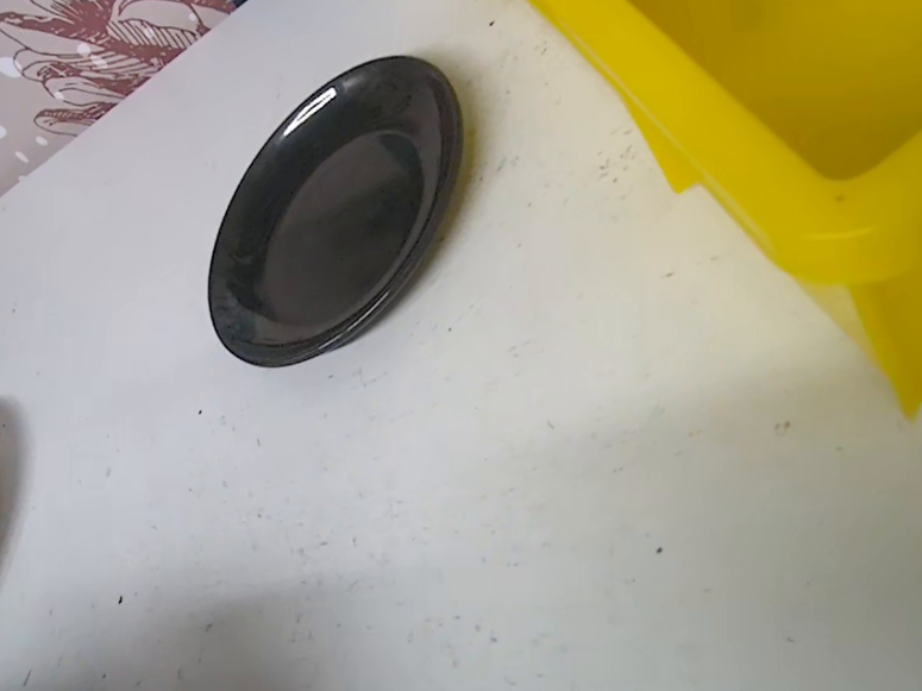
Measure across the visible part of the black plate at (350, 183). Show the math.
True span ≈ 14.4 cm
Edges: (247, 361), (426, 62)
Span in pixels = sqrt((426 - 247)^2 + (361 - 62)^2) = 348 px
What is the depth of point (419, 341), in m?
0.319
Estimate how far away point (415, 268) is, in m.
0.320
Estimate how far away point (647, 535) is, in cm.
23.2
